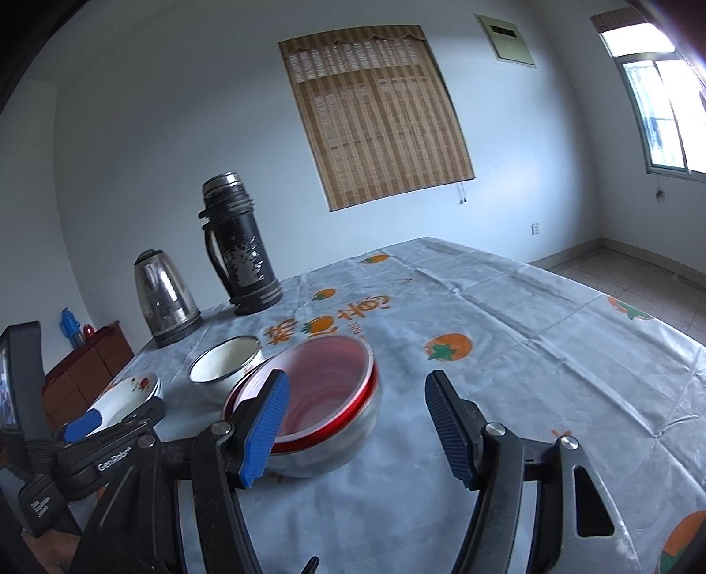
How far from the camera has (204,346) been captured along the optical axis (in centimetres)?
49.7

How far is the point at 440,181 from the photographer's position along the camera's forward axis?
1842 millimetres

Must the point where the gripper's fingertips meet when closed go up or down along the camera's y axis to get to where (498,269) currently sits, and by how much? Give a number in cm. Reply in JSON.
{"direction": "up", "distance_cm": 10.0}

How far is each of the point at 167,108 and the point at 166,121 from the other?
0.391 feet

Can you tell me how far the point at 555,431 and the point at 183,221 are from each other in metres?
2.179

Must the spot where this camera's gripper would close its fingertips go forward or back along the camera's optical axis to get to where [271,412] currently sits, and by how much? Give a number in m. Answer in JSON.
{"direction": "back", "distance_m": 0.031}

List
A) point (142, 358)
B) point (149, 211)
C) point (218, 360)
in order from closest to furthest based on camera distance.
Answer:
1. point (218, 360)
2. point (142, 358)
3. point (149, 211)

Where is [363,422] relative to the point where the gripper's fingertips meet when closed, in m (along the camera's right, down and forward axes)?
(0.004, 0.037, 0.028)

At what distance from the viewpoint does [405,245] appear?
0.814 m

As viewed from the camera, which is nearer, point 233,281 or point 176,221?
point 233,281

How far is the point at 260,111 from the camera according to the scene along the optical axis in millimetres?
1473

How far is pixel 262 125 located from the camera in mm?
1516

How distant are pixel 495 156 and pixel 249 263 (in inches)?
86.07

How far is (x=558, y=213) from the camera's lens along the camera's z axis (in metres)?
2.022

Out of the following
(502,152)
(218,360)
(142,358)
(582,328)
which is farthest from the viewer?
(502,152)

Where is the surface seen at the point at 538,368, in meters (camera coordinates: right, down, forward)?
(0.172, 0.061, 0.209)

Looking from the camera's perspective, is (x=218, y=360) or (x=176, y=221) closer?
(x=218, y=360)

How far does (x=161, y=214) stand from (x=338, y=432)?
2.189 metres

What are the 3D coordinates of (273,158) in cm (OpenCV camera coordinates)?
(-56.4, -100.3, 161.5)

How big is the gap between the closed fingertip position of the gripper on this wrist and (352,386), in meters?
0.084

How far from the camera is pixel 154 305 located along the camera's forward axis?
557mm

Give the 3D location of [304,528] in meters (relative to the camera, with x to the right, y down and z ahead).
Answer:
(-0.035, 0.152, 0.134)

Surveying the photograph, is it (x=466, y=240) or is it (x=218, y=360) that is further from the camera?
(x=466, y=240)

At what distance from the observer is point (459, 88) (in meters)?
1.575

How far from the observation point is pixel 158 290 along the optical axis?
1.817 ft

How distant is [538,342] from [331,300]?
0.387 m

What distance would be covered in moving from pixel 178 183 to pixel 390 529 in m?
2.193
